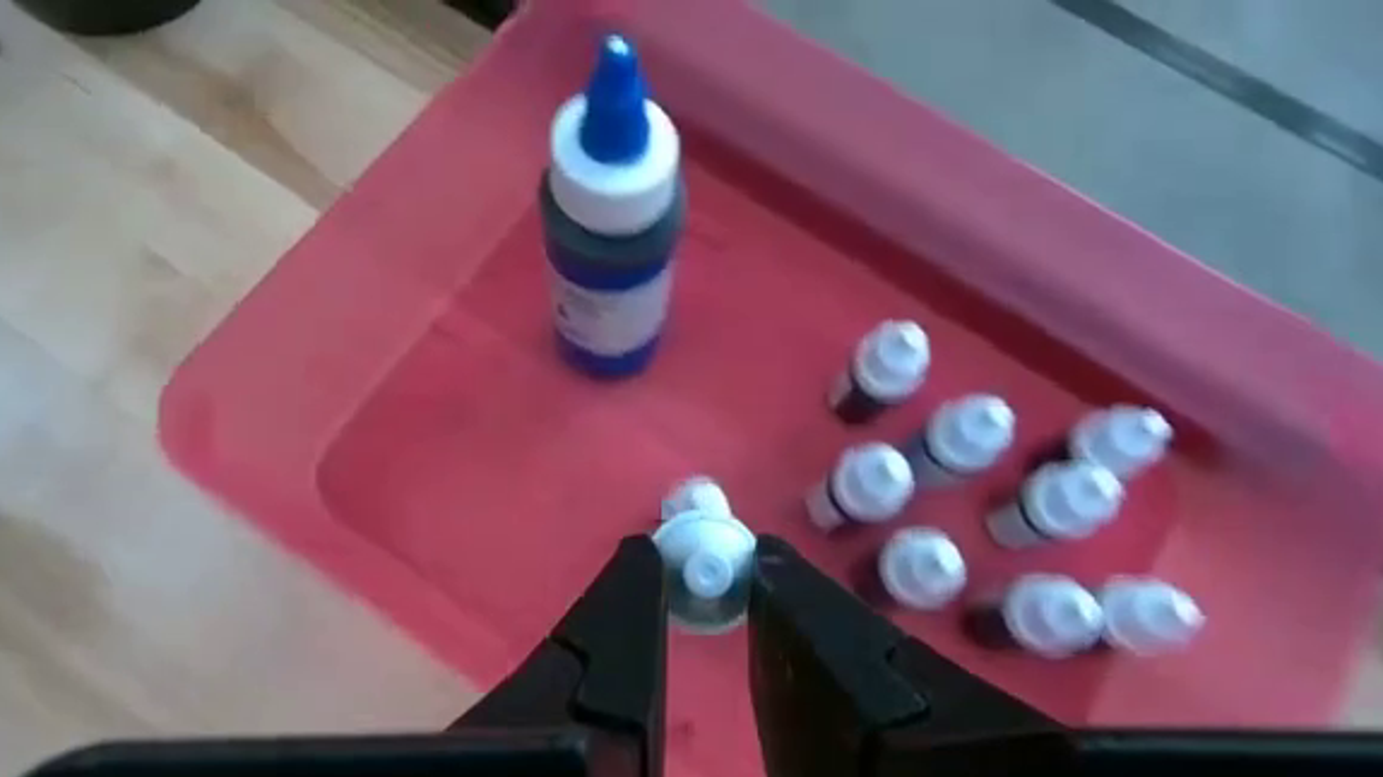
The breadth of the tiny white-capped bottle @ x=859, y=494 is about 0.02 m.
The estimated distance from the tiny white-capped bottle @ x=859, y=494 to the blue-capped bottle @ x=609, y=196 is 0.10 m.
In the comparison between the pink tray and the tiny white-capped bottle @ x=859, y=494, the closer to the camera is the tiny white-capped bottle.
